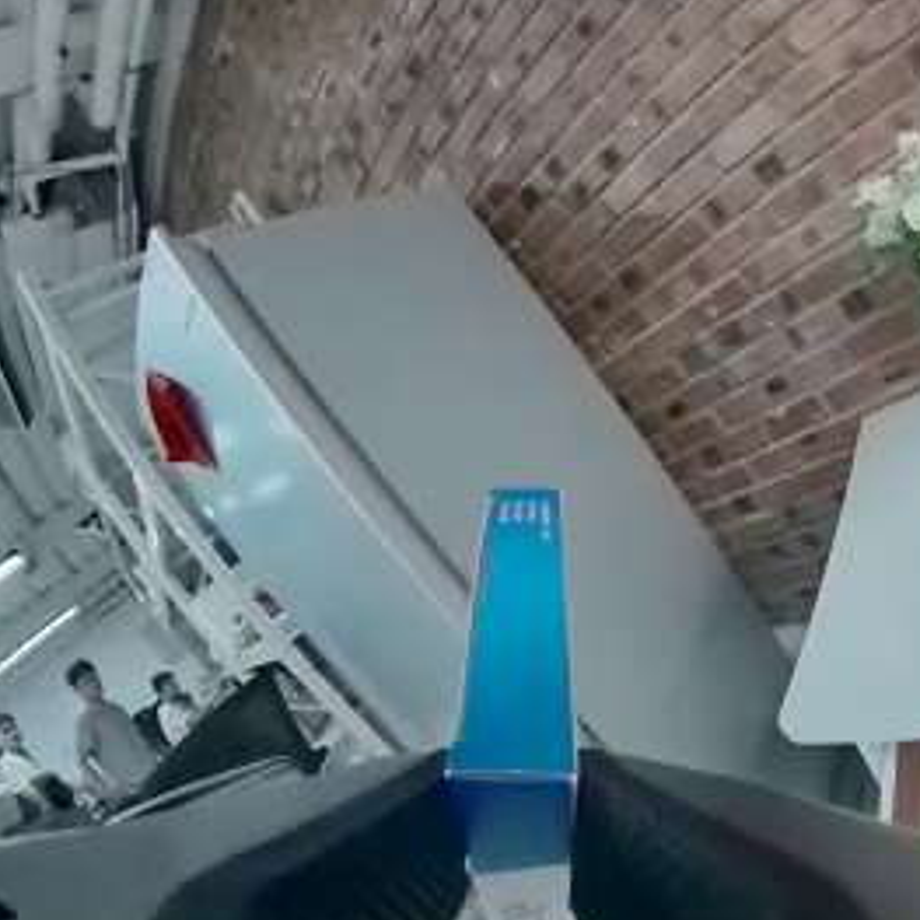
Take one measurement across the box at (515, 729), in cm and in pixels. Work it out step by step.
Actual size: about 2.2 cm
Endpoints: (460, 729), (575, 729)
Size in the image = 575 - 460 = 115 px
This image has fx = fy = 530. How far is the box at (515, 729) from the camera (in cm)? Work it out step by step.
Depth = focal length * actual size / size in the image = 530 * 2.2 / 115 = 10.1 cm
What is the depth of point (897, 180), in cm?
46.6
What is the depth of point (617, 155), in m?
0.769
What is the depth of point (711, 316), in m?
0.837
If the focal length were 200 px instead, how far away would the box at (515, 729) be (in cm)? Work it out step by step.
Depth = focal length * actual size / size in the image = 200 * 2.2 / 115 = 3.8 cm
